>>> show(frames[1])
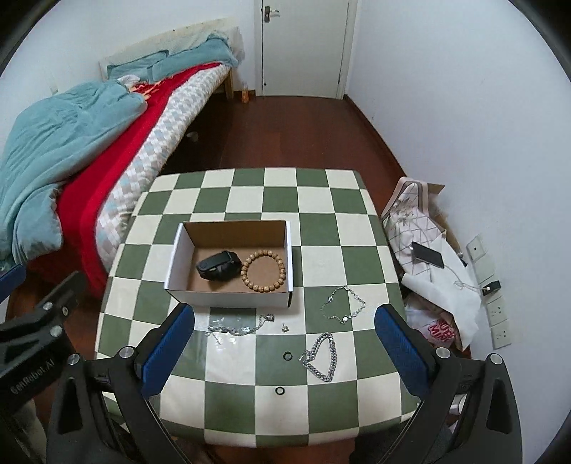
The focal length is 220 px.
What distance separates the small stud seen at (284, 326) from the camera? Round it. ~30 centimeters
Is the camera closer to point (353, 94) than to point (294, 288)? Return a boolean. false
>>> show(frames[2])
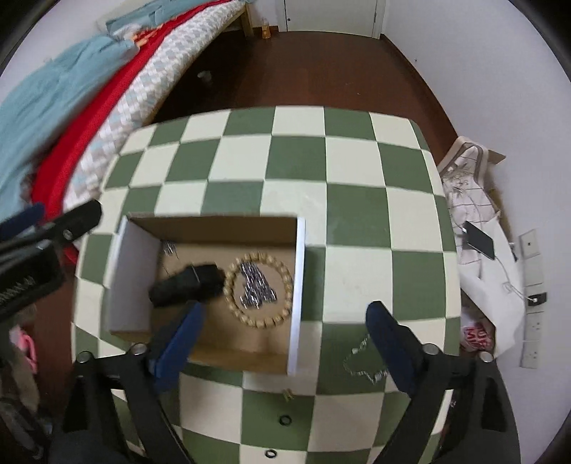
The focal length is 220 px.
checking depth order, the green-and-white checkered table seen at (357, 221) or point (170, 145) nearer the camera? the green-and-white checkered table seen at (357, 221)
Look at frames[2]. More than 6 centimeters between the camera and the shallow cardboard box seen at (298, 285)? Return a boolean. true
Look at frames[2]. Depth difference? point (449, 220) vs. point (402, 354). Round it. ~15 centimeters
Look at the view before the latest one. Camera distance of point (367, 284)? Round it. ~35 centimeters
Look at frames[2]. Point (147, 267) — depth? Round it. ~21 centimeters
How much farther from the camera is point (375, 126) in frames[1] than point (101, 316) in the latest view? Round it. 116 centimeters
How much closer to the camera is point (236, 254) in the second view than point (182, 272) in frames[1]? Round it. 10 centimeters
